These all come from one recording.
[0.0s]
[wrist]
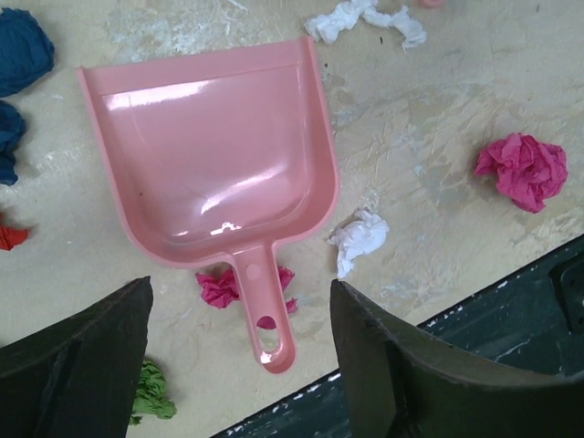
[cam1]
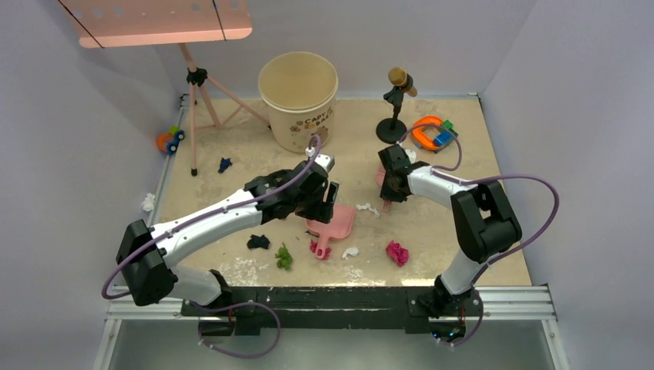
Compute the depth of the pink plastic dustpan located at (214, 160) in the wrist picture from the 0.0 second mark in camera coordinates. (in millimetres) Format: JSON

{"value_mm": 260}

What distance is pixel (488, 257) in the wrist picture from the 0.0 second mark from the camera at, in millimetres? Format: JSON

{"value_mm": 338}

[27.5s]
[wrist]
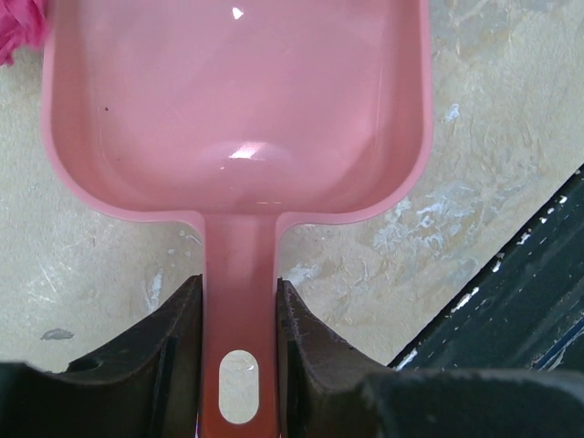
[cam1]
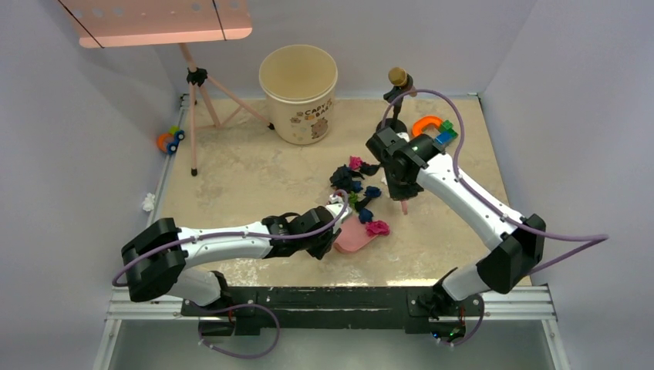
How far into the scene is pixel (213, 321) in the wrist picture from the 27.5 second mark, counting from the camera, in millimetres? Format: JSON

{"value_mm": 127}

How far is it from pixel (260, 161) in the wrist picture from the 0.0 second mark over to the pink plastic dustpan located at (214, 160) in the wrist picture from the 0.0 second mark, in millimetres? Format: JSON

{"value_mm": 31}

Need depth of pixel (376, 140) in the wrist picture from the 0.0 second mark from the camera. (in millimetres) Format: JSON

{"value_mm": 288}

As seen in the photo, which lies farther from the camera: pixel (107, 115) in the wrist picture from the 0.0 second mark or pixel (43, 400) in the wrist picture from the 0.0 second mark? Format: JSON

{"value": "pixel (107, 115) in the wrist picture from the 0.0 second mark"}

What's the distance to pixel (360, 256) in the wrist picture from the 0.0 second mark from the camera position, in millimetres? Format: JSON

{"value_mm": 306}

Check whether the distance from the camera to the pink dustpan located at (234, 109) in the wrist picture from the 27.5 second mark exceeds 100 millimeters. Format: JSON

{"value": true}

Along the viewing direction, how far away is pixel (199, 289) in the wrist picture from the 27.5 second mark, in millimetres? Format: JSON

{"value_mm": 127}

